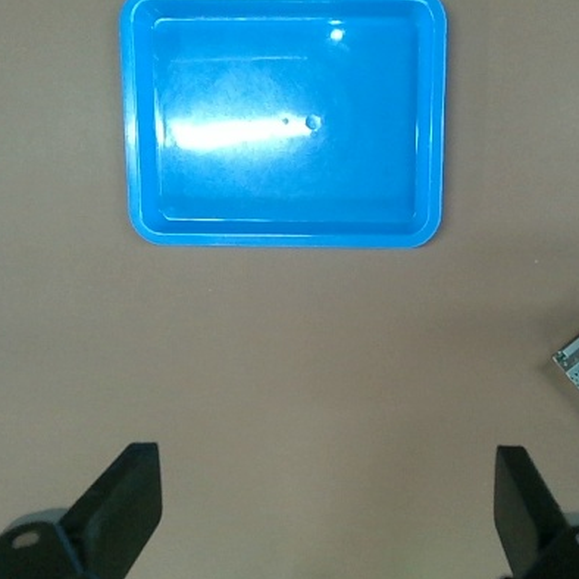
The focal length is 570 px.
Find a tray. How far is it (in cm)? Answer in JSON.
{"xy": [285, 105], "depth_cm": 61.4}
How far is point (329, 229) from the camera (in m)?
0.620
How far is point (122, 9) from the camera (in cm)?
57.7
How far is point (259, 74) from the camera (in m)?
0.610
